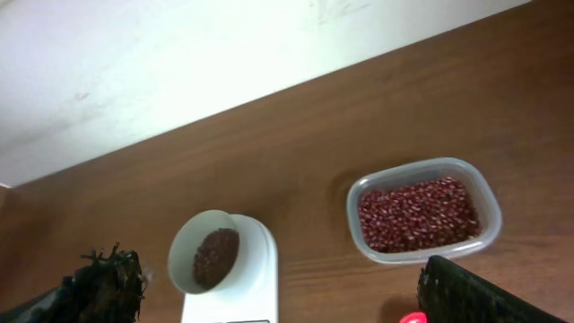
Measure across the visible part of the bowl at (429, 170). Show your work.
Real size ≈ 16.2 cm
Opposite edges: (350, 226), (494, 198)
Size in the image = √((494 − 350)² + (226 − 198)²) = 147 px
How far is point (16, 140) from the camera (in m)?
0.746
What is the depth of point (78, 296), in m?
0.067
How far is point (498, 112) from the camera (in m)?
0.445
